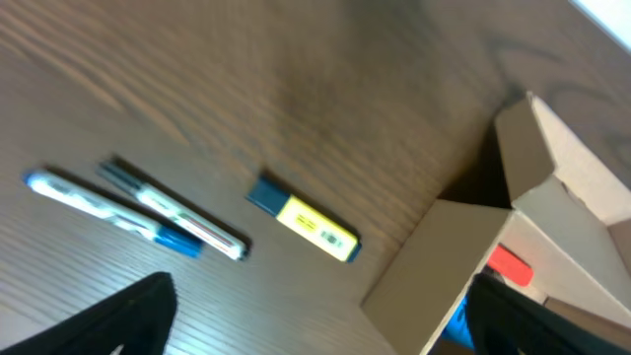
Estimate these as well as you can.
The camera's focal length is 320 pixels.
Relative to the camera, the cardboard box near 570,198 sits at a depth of 336 mm.
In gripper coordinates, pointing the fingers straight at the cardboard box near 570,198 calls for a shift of 268 mm to the right and 95 mm down.
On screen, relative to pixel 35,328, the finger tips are higher.
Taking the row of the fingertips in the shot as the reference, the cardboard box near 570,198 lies above it.
